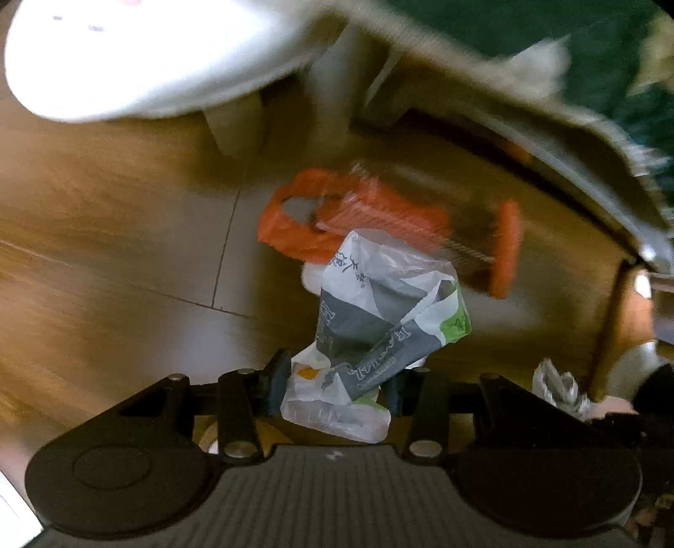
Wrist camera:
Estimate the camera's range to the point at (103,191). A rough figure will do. 26 cm
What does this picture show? It looks down past a black two-jawed gripper at a crumpled grey, white and green wrapper, with a clear and orange item behind it on a brown floor and furniture along the top.
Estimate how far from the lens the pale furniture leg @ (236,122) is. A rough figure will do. 23 cm
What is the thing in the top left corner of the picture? It is a smooth white object with a rounded edge, possibly a seat or small tabletop.
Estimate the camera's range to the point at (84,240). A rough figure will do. 26 cm
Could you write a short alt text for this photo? A black gripper with a crumpled plastic wrapper between its jaws above a wood-look floor.
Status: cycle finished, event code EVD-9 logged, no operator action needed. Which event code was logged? EVD-9
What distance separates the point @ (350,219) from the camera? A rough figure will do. 24 cm
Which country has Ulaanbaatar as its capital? Mongolia
